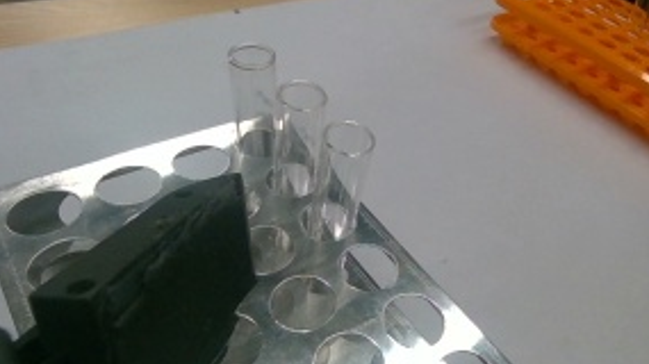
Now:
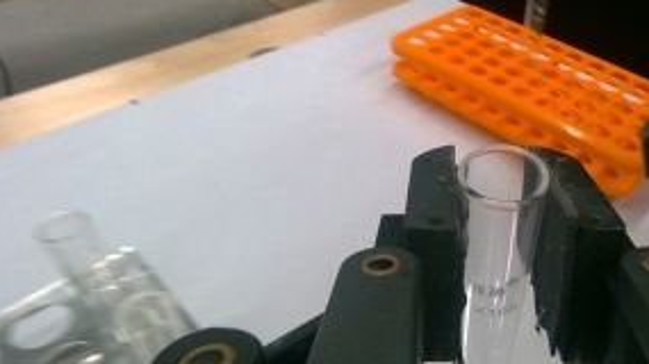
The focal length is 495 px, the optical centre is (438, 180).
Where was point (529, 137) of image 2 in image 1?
[627, 104]
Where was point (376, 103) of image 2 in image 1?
[472, 52]
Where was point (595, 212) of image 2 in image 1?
on the gripper
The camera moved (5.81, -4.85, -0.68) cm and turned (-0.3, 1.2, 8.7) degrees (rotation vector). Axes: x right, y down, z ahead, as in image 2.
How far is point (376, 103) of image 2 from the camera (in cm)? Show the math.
Match in image 1: (472, 52)
Lens distortion: small
Corrected for the turn = (472, 52) rotated by (0.3, -1.2, -8.7) degrees = (442, 46)
Disparity in x = 442 - 376 = 66 px
Pixels from centre = 442 - 438 = 4 px
Depth = (focal length * move right - pixels from centre * move ahead) / disparity = (495 * 5.81 - 4 * (-0.68)) / 66 = (2875.95 - (-2.72)) / 66 = 2878.67 / 66 = 43.6 cm
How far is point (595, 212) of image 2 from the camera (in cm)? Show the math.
Match in image 1: it moves with the camera, so can't triangulate
Depth ~ 8.2 cm
